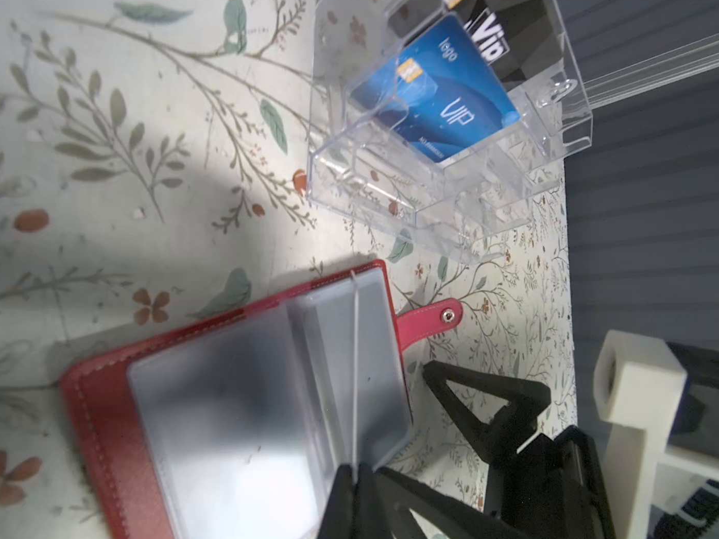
Measured from the camera, point column 129, row 263 is 11.4 cm away.
Relative to the camera, point column 569, row 391 sits at a depth of 59.0 cm.
Point column 492, row 470 has a depth from the camera of 22.5 cm.
